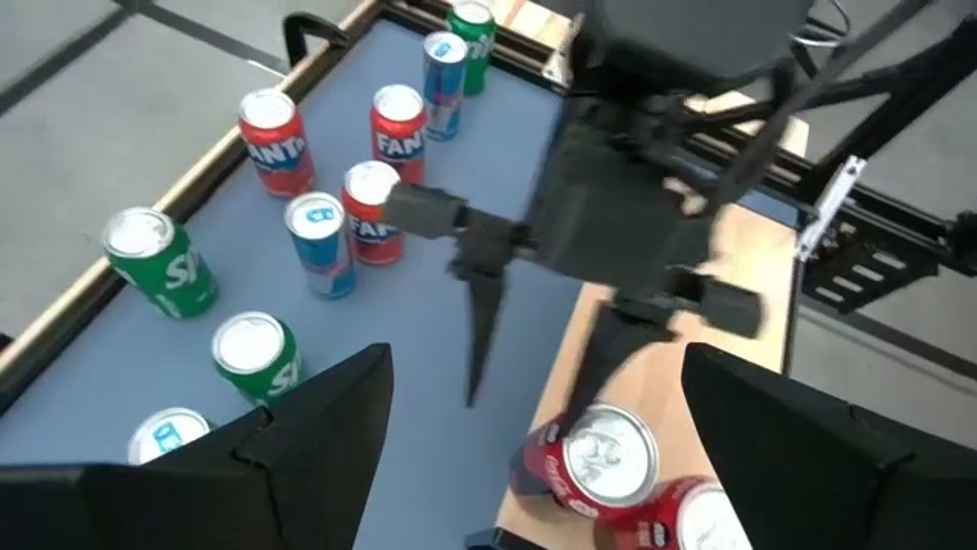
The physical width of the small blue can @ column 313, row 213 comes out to 5.2cm.
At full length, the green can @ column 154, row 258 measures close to 12.9cm.
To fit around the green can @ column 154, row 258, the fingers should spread 6.9cm.
